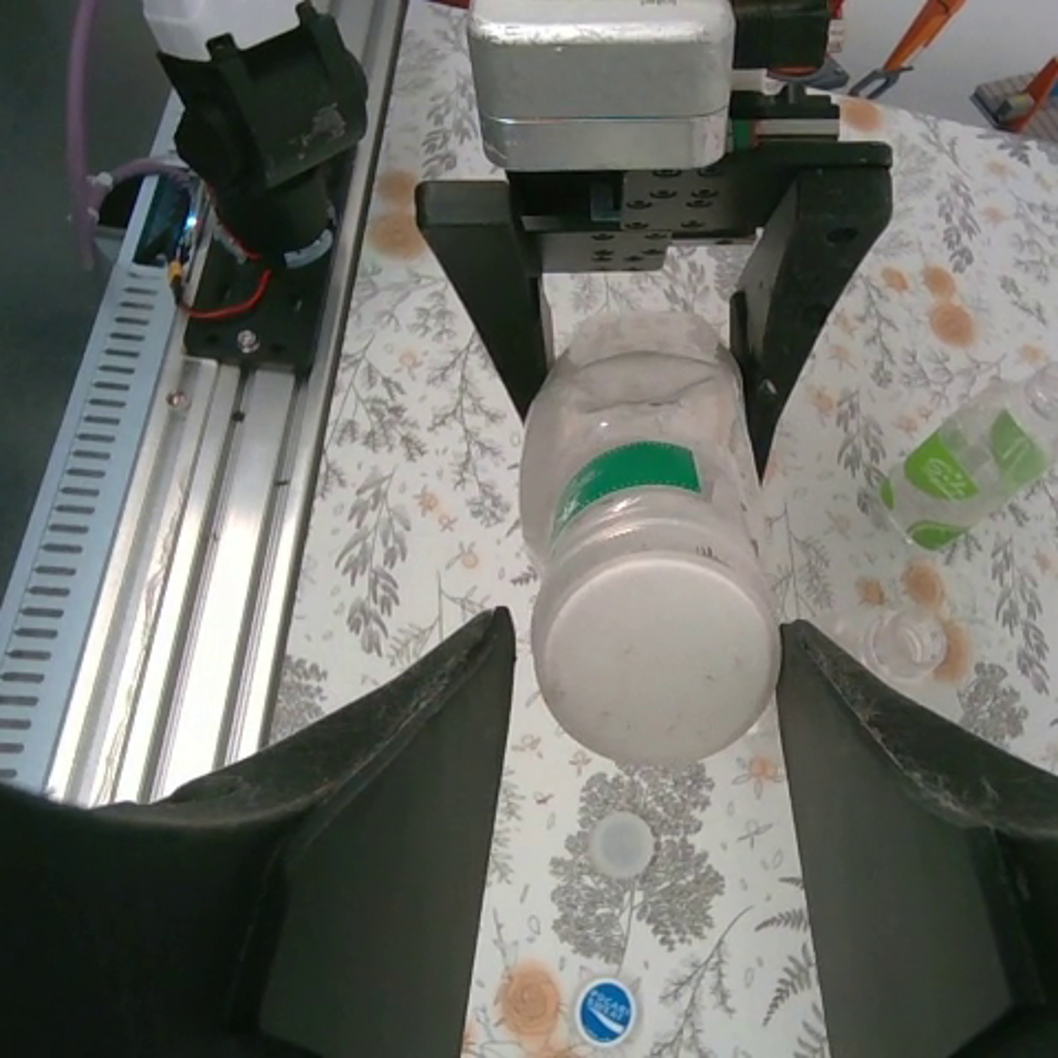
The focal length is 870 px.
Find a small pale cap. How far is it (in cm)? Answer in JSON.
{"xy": [622, 847], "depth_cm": 44.0}
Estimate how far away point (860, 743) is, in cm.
9.1
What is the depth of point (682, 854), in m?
0.452
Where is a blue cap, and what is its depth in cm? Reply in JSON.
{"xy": [605, 1010], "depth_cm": 40.7}
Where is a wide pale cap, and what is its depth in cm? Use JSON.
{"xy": [653, 651], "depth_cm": 13.6}
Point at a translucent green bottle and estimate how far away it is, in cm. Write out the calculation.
Position in the image: (966, 461)
Opposite edges: (957, 411), (1020, 490)
Apparent size = sqrt((1020 - 957)^2 + (490 - 411)^2) = 101 px
True size: about 5.5 cm
Distance from the camera = focal length * true size / apparent size = 870 * 5.5 / 101 = 47.4 cm
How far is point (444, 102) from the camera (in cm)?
62.6
